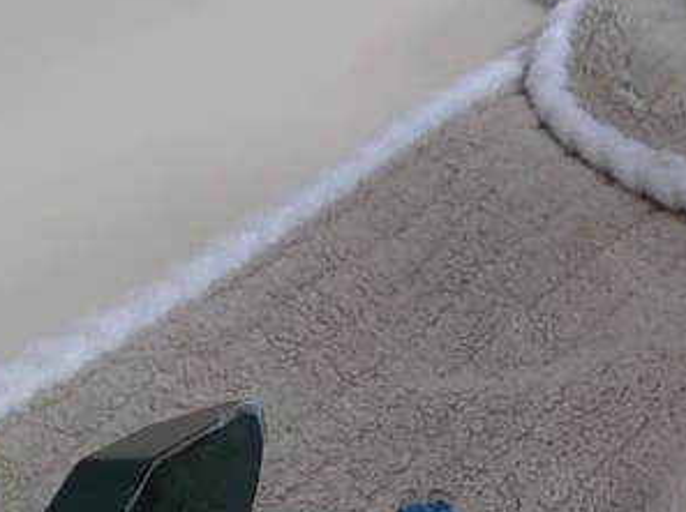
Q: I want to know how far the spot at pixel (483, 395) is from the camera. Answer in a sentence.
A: It's 0.16 m away.
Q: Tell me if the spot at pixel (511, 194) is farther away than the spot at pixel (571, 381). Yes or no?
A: yes
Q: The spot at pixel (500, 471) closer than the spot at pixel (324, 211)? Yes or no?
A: yes
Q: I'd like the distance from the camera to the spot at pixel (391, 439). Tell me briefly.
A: 0.16 m.
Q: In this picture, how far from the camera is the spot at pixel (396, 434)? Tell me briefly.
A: Roughly 0.16 m from the viewpoint.
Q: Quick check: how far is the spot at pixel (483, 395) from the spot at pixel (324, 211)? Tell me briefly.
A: Looks like 0.06 m.
